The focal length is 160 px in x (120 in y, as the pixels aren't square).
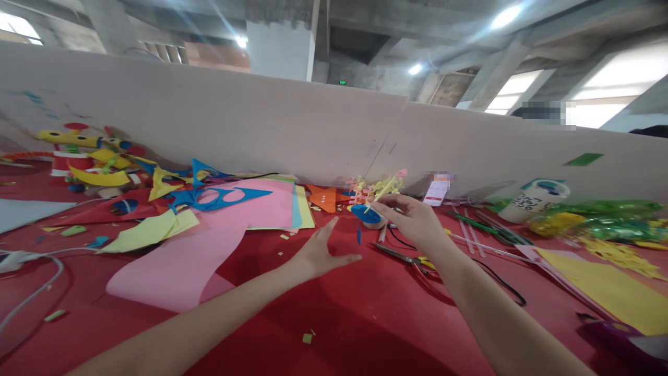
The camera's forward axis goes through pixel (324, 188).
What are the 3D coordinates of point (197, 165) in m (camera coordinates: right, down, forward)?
(-0.352, -0.084, 0.455)

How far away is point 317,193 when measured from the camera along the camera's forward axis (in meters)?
0.574

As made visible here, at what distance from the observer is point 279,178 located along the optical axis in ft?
1.837

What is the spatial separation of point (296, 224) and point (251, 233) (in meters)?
0.106

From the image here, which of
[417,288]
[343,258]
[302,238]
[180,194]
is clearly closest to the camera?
[343,258]

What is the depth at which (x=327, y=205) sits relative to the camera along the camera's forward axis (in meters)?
0.513

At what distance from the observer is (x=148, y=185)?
45.6 cm

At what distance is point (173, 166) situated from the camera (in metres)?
0.558

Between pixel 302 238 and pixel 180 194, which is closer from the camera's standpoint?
pixel 302 238

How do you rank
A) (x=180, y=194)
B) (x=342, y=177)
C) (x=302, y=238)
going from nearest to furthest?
(x=302, y=238), (x=180, y=194), (x=342, y=177)

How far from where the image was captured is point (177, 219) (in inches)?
14.17

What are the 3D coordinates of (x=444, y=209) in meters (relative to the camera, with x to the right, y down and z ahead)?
(0.444, 0.103, 0.611)

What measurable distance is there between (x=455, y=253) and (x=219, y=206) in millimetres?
474

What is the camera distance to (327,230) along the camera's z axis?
312 millimetres

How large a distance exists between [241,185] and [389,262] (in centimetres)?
46.9

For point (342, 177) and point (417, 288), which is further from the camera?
point (342, 177)

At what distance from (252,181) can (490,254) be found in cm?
70.7

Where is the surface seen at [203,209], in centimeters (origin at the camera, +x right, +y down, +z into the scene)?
(-29.4, 6.7, 39.7)

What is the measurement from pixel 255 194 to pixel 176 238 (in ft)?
0.657

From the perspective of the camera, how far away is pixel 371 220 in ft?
0.863

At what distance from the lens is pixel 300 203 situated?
50.0 centimetres

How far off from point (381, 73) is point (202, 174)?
24.658 ft

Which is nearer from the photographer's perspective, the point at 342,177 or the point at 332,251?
the point at 332,251
